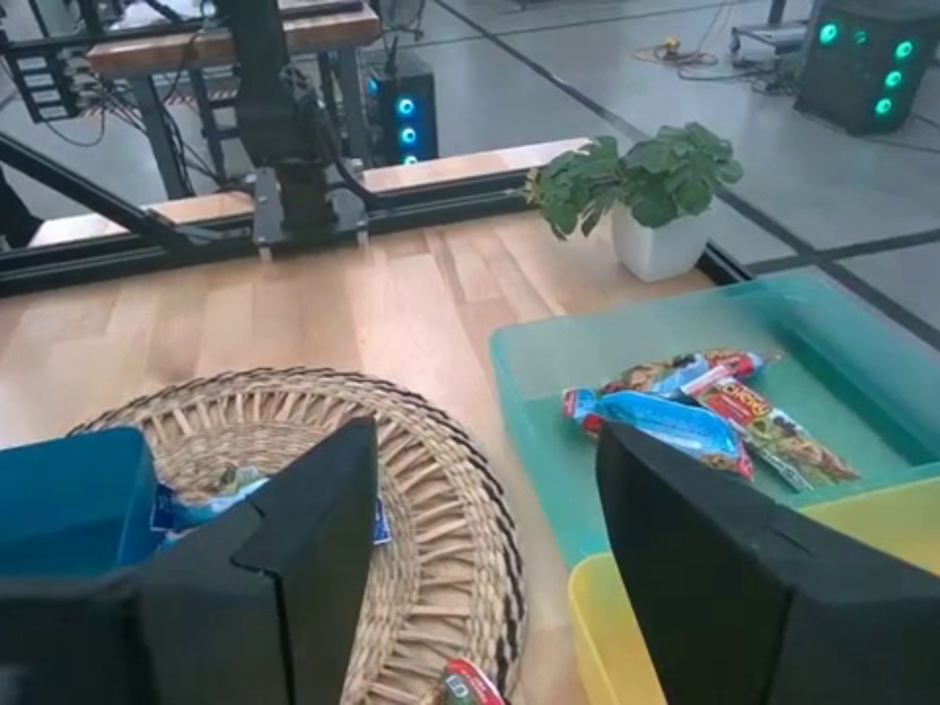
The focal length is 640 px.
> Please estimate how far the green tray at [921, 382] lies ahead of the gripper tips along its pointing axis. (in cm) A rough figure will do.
26 centimetres.
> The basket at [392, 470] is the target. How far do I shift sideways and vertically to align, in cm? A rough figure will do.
Left 4 centimetres; down 17 centimetres.
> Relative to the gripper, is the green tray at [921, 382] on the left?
No.
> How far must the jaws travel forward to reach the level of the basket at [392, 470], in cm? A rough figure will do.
28 centimetres.
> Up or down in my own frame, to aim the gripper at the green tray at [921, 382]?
Down.
